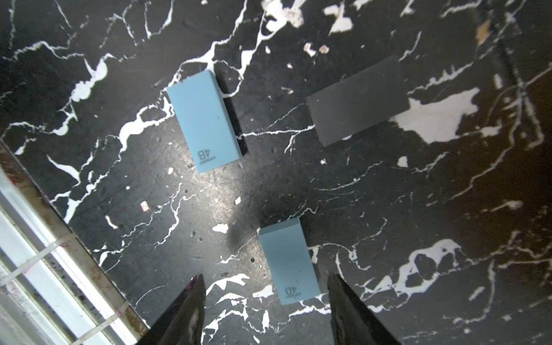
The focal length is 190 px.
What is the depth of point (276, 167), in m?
0.111
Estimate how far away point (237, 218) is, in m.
0.118
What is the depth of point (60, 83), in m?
0.111
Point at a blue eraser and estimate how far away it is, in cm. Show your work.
Location: (196, 95)
Edge pixels: (181, 130), (227, 112)
Size in pixels = √((227 - 181)² + (130 - 112)²) = 49 px
True size ≈ 2.5 cm
Depth = focal length × true size / size in pixels = 190 × 2.5 / 49 = 9.7 cm
